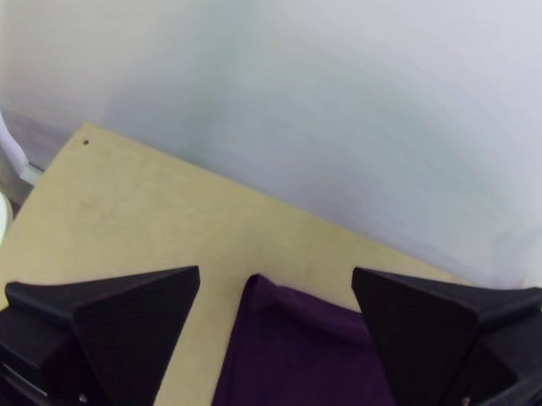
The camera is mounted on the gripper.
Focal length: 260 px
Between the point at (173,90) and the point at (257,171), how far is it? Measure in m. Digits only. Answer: 0.163
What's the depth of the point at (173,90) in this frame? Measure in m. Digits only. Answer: 0.279
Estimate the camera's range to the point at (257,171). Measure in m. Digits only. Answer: 0.371
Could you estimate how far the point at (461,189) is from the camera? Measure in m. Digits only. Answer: 0.311
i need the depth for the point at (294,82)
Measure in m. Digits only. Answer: 0.252
